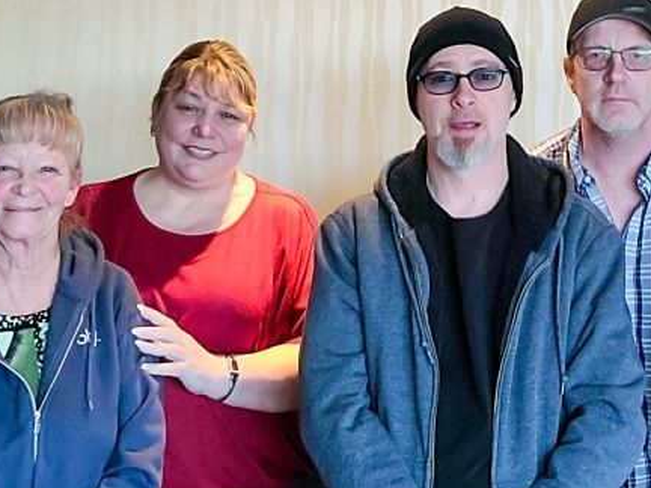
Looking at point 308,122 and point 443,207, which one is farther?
point 308,122

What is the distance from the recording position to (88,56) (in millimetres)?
2558

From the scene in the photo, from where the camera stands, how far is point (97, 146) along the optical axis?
2.57m

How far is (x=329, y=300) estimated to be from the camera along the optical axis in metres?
1.47

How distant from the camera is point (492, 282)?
57.2 inches

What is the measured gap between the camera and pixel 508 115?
1534mm

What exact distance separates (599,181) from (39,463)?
4.02ft

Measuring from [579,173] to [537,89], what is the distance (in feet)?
2.54

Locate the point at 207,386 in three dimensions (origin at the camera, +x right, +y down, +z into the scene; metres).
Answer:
(-0.21, 0.26, 1.60)

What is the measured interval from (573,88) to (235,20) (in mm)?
1077

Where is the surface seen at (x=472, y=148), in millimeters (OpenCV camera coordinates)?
(238, -156, 1469)

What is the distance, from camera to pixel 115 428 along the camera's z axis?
1.48 meters

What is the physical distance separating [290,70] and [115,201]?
0.94 meters

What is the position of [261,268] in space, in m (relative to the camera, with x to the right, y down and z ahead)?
(-0.13, 0.05, 1.73)

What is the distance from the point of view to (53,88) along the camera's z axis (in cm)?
255

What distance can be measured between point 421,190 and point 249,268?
39 centimetres

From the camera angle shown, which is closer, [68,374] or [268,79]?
[68,374]

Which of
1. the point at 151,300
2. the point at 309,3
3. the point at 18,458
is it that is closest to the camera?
the point at 18,458

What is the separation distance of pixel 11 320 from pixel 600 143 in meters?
1.21

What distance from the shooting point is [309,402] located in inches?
57.0

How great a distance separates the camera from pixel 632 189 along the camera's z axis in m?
1.86

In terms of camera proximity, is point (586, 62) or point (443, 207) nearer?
point (443, 207)

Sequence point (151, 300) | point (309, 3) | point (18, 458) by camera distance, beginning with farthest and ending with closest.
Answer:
1. point (309, 3)
2. point (151, 300)
3. point (18, 458)
